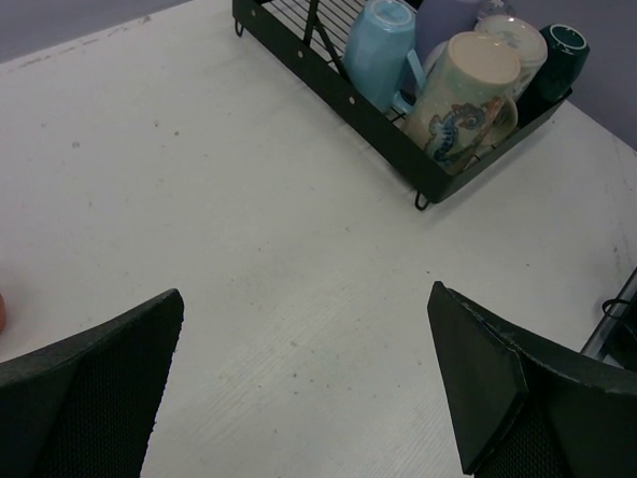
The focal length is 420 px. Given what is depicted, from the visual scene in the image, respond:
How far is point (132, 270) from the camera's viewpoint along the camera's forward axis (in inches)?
16.08

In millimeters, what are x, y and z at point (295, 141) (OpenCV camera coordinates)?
(-28, -121, 524)

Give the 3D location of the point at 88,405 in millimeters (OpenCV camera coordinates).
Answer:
(-49, 36, 89)

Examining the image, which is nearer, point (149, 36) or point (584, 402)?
point (584, 402)

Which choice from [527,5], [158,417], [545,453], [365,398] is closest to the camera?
[545,453]

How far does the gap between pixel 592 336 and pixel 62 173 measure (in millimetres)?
604

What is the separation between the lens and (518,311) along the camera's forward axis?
17.87 inches

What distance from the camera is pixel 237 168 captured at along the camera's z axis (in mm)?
489

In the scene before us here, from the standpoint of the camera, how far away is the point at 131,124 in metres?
0.496

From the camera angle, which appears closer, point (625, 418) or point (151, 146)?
point (625, 418)

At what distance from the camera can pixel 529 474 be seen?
87 mm

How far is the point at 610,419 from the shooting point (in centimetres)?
6.4

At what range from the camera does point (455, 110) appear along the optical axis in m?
0.411

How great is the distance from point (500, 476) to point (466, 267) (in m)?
0.395

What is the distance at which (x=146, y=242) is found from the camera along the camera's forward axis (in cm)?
42.5

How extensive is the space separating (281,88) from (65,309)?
36.9cm

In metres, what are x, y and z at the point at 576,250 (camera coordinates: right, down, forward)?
(0.321, 0.014, 0.511)

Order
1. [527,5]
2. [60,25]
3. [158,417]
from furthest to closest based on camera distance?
1. [527,5]
2. [60,25]
3. [158,417]

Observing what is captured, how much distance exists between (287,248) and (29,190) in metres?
0.270

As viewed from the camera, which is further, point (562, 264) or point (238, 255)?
point (562, 264)

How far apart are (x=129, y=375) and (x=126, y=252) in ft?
1.123

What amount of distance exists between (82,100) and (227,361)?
1.181 ft

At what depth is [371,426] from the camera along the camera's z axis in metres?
0.371
